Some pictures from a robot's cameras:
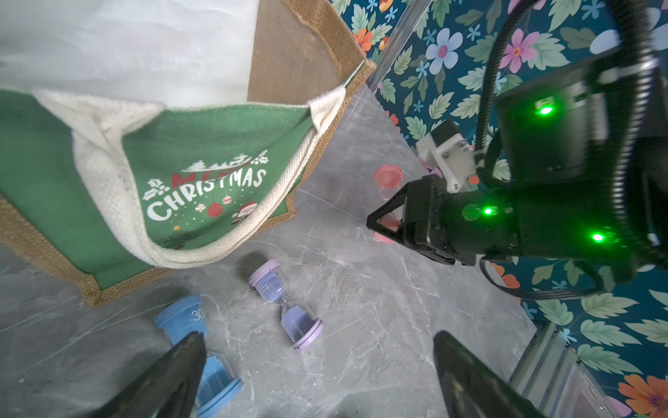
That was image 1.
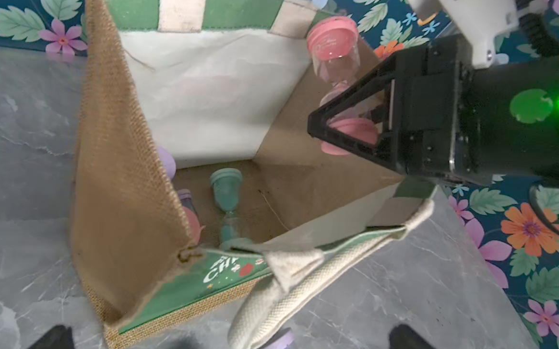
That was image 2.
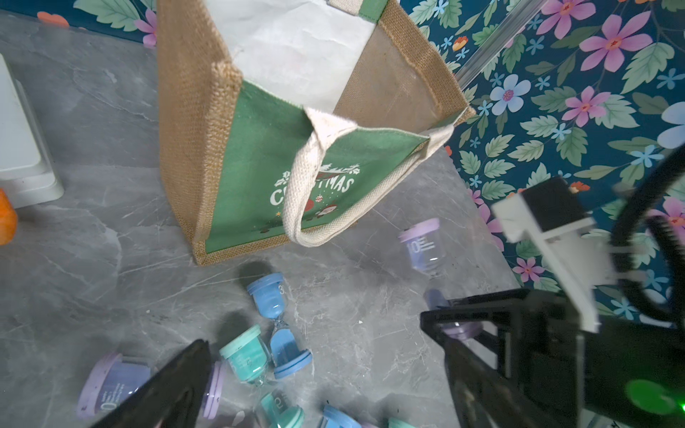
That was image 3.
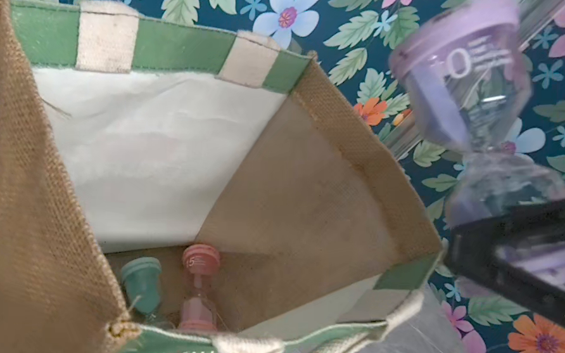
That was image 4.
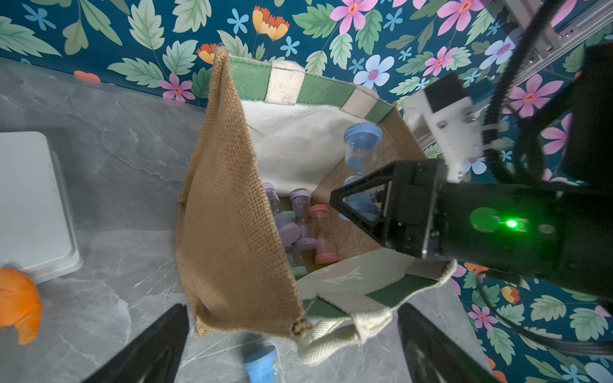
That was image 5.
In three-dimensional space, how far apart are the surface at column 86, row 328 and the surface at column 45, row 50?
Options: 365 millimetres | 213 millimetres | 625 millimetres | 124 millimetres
365 millimetres
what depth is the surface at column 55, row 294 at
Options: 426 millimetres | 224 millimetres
224 millimetres
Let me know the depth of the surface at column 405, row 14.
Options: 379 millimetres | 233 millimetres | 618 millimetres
379 millimetres
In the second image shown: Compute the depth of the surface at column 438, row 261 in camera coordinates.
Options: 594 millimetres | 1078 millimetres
594 millimetres
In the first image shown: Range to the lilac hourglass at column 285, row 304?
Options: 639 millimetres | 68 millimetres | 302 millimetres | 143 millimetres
302 millimetres
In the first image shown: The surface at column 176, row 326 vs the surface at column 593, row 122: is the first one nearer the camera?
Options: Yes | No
No
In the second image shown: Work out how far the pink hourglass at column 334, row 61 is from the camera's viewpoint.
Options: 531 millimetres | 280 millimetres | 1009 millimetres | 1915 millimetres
280 millimetres
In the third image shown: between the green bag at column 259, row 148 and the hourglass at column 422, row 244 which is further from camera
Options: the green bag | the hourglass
the hourglass
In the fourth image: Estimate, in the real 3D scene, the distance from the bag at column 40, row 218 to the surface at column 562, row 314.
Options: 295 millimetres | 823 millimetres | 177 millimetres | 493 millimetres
177 millimetres
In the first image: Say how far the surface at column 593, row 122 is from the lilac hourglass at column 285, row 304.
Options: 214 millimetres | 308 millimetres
308 millimetres
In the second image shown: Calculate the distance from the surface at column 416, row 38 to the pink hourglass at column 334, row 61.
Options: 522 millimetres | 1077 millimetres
522 millimetres
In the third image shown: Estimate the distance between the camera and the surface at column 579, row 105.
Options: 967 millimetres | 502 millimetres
502 millimetres
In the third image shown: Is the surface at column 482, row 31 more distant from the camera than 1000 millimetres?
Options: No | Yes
No
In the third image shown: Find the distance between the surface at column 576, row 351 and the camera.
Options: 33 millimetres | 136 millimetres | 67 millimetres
136 millimetres
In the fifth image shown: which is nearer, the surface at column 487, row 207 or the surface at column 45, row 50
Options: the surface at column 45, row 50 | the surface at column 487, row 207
the surface at column 487, row 207
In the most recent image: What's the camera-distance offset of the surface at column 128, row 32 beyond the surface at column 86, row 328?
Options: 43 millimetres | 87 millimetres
87 millimetres
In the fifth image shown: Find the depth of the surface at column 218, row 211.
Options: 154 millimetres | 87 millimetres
154 millimetres
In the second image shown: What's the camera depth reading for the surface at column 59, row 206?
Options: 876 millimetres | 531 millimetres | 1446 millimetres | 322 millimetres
322 millimetres
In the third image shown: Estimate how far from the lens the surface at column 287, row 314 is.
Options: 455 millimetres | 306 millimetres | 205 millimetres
306 millimetres
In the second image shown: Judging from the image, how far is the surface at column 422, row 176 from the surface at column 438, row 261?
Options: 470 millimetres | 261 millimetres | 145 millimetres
470 millimetres
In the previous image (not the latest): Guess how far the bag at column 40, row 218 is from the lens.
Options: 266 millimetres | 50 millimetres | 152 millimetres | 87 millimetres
152 millimetres
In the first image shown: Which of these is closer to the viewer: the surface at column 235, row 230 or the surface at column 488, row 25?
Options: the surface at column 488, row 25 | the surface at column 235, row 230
the surface at column 235, row 230
